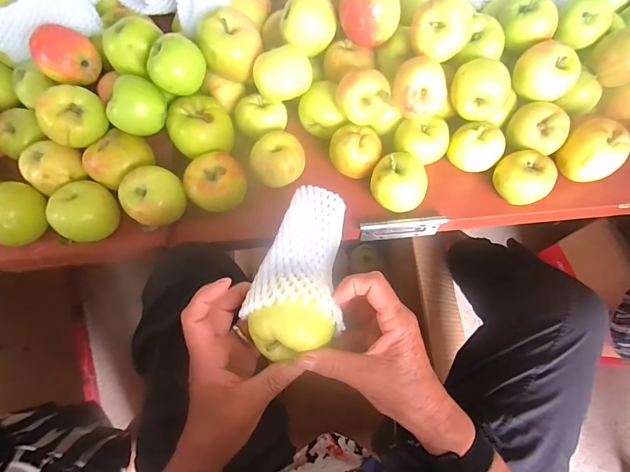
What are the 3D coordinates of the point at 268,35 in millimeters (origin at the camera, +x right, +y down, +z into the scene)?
(-59, -265, 511)

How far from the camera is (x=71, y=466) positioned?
17.77 inches

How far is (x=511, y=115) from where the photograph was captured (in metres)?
0.451

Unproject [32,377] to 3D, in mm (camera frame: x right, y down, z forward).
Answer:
(-439, 224, 604)

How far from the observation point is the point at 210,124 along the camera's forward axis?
0.434 m

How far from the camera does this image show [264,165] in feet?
1.419

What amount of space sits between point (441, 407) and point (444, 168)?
0.302 meters

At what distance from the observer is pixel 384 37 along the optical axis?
1.381 feet

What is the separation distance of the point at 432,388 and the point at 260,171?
295mm

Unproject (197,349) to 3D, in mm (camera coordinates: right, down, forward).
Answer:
(-83, 81, 265)

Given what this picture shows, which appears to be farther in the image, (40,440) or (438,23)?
(40,440)

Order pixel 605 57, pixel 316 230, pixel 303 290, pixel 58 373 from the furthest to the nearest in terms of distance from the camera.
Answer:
pixel 58 373, pixel 605 57, pixel 316 230, pixel 303 290

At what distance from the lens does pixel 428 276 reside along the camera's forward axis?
1.942ft

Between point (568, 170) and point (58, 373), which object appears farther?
point (58, 373)

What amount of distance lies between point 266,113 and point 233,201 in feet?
0.375

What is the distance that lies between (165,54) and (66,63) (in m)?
0.127

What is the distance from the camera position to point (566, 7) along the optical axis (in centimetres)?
44.0

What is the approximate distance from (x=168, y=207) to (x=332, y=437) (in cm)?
32.4

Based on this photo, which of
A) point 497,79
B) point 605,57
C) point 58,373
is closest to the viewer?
point 497,79

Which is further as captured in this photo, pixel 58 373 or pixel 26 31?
pixel 58 373

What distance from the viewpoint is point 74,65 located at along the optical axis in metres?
0.449

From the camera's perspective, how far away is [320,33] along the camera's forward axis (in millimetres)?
439

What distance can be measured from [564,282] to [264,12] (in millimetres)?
521
